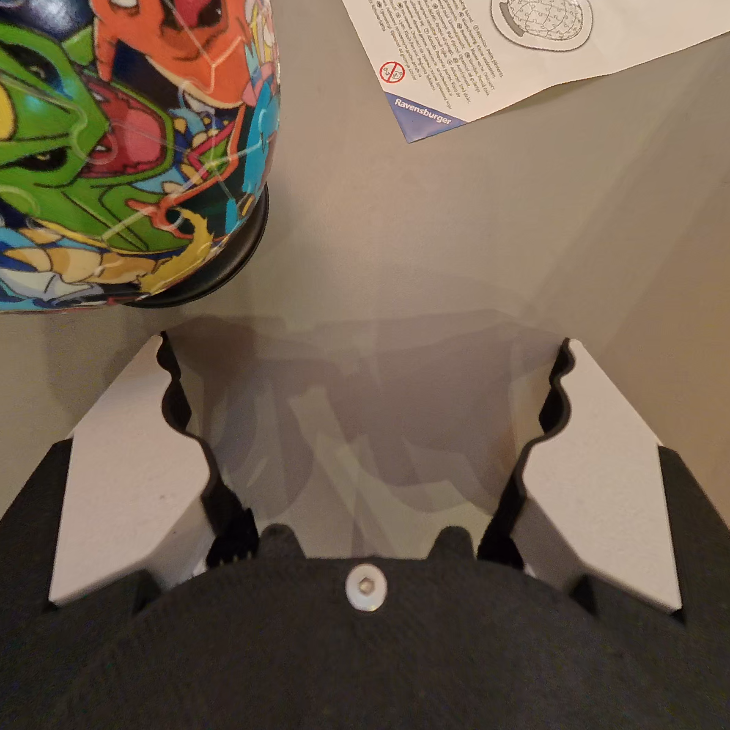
sensor-to-surface at (x=408, y=408) distance: 0.136 metres
range to the surface at (x=677, y=211): 0.147 metres
depth of the surface at (x=651, y=241): 0.145 metres
